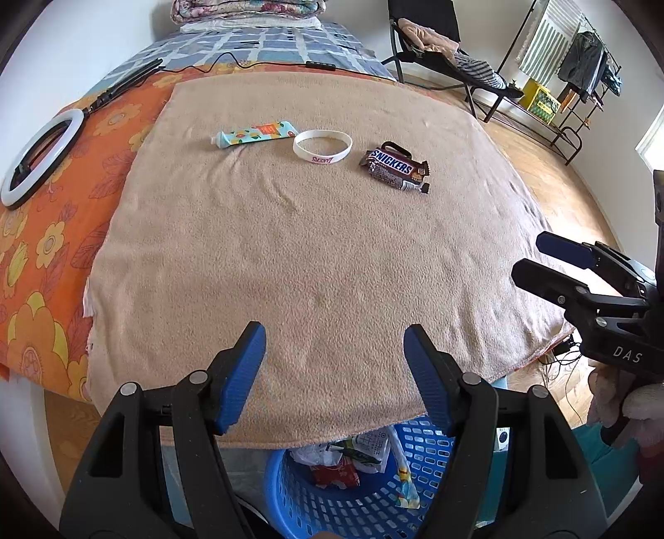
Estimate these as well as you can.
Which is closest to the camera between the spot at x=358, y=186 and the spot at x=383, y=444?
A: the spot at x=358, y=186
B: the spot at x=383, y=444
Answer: A
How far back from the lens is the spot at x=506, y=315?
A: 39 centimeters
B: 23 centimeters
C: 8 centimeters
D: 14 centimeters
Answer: B
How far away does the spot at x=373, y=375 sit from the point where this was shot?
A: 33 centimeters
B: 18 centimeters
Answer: B
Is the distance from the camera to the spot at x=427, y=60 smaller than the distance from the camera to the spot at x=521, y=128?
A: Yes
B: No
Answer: A
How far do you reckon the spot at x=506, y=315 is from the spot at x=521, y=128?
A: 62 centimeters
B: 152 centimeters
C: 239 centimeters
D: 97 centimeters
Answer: C
